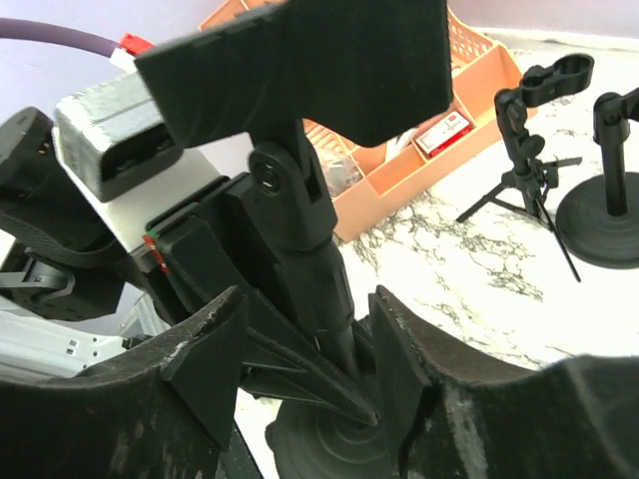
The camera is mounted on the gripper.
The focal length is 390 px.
Seen from the camera, the spot at x=444, y=21 lies at a depth of 3 inches.
As for the spot at x=91, y=348 and the spot at x=43, y=77, the farther away is the spot at x=43, y=77.
From where the picture was taken, the spot at x=170, y=184 is about 7 inches away.
The depth of the spot at x=306, y=179 is 5 inches.
The depth at the spot at x=70, y=203 is 8 inches.
Measured in 3D, the distance from the spot at x=170, y=184 to the spot at x=235, y=92 is 4 inches.
